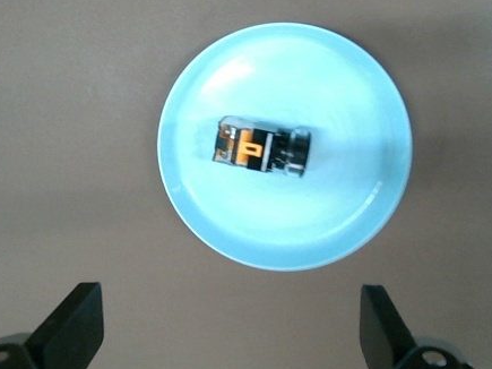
From the fingertips, how far forward (along the gripper axis) is the light blue plate at (x=290, y=75)?
(A) 16.4 cm
(B) 78.2 cm
(C) 35.8 cm
(D) 7.5 cm
Answer:
(A) 16.4 cm
To get the tool pointing straight at the light blue plate at (x=290, y=75), which way do I go and by how much?
(A) left: 3.2 cm; up: 9.7 cm
(B) left: 3.2 cm; down: 9.7 cm
(C) right: 3.2 cm; down: 9.7 cm
(D) right: 3.2 cm; up: 9.7 cm
Answer:
(D) right: 3.2 cm; up: 9.7 cm
